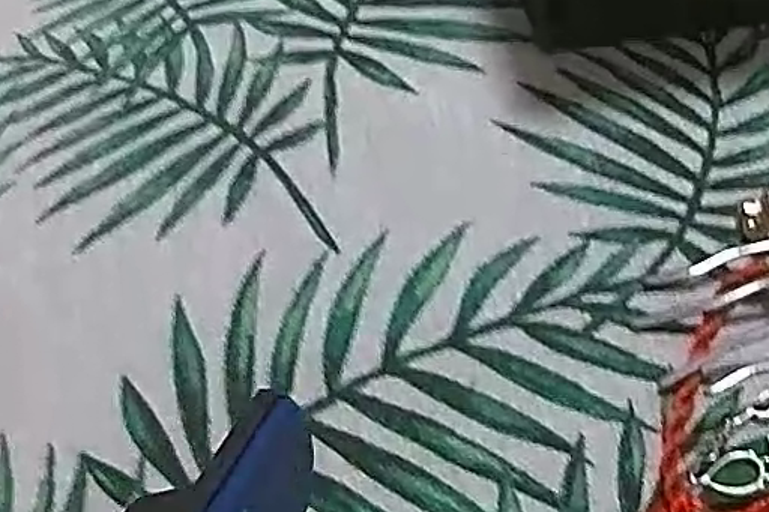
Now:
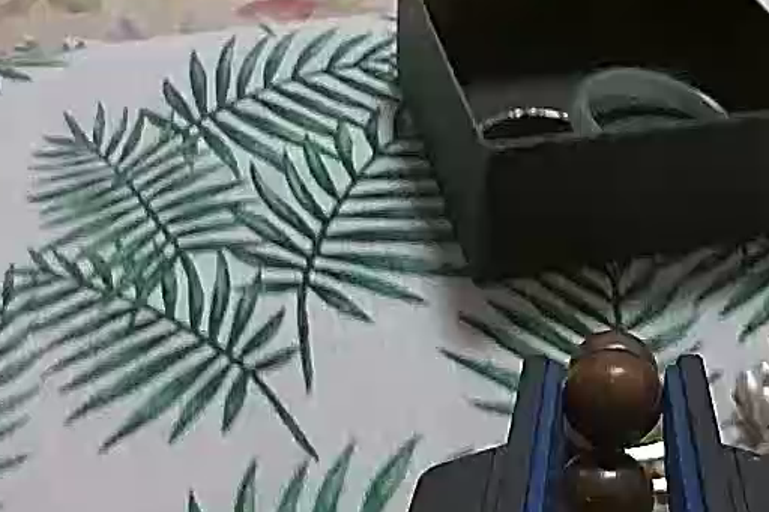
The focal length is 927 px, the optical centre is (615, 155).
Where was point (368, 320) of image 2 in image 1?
[411, 91]
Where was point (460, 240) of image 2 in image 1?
[524, 5]
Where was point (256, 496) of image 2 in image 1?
[258, 298]
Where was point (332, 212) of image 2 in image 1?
out of view
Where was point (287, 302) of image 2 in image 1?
[313, 73]
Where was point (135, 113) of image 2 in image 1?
out of view
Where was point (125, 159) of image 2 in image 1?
out of view
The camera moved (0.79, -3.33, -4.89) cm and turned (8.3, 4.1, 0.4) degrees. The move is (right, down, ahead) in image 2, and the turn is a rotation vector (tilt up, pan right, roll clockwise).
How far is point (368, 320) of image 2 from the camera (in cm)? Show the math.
Same point in image 1: (411, 91)
Lens distortion: too large to triangulate
Estimated depth ≈ 27.2 cm
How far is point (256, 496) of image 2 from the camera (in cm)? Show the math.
Same point in image 1: (258, 298)
Lens distortion: too large to triangulate
Estimated depth ≈ 21.6 cm
